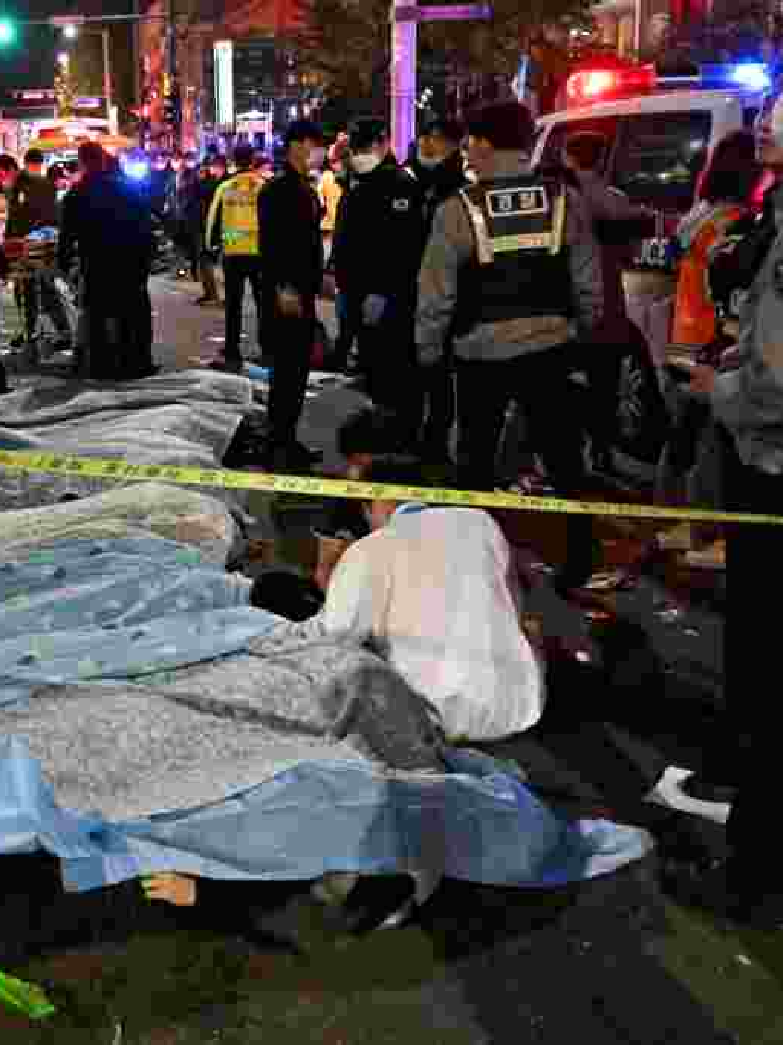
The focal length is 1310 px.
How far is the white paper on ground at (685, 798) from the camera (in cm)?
405.9
